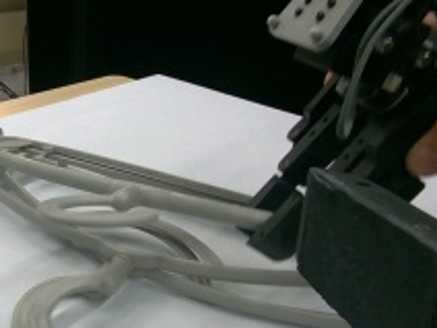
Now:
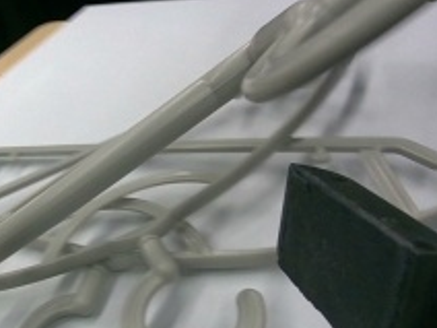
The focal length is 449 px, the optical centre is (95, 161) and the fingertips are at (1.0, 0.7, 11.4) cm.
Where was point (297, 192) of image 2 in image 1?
[320, 197]
